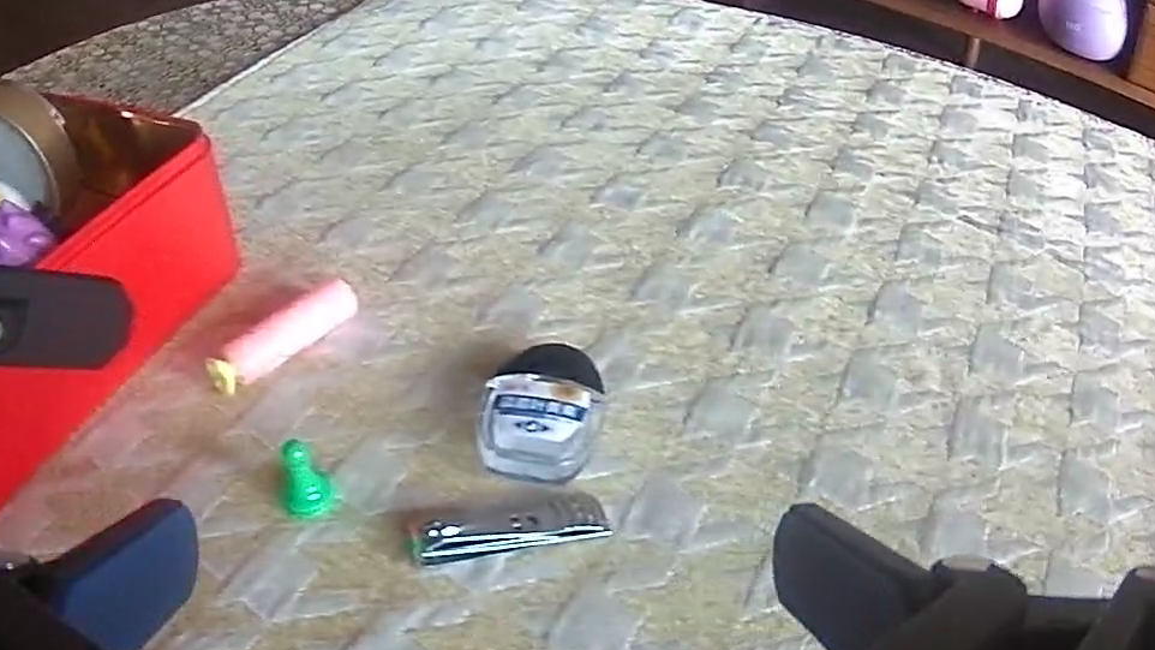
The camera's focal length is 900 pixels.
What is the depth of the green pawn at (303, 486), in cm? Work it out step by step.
Actual size ≈ 2.5 cm
Edges: (282, 444), (319, 518)
Size in pixels = √((319 - 282)² + (518 - 444)²) = 83 px
Depth = focal length × actual size / size in pixels = 900 × 2.5 / 83 = 27.1 cm
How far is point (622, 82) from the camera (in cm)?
47.1
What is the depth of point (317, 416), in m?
0.296
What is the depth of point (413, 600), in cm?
23.9
